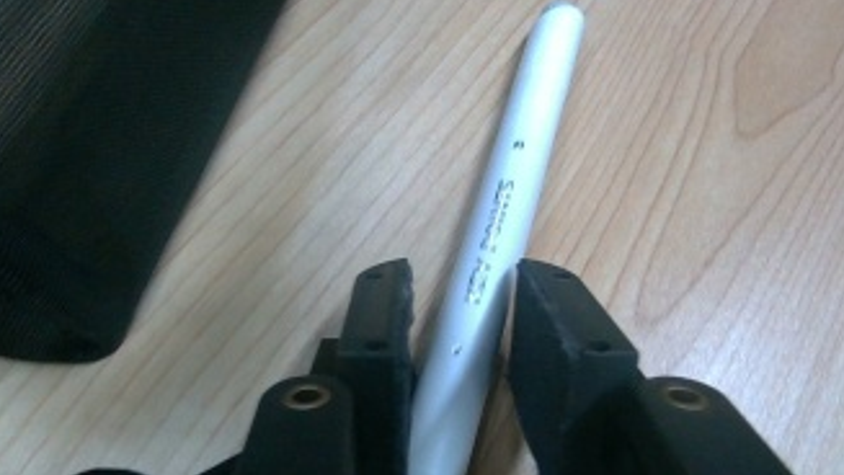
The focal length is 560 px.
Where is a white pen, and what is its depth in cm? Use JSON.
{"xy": [509, 202], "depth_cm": 11.8}
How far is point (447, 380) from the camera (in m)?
0.102
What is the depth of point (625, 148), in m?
0.133
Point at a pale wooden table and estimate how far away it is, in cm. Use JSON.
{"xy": [767, 176], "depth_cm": 13.1}
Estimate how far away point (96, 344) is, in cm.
10.6
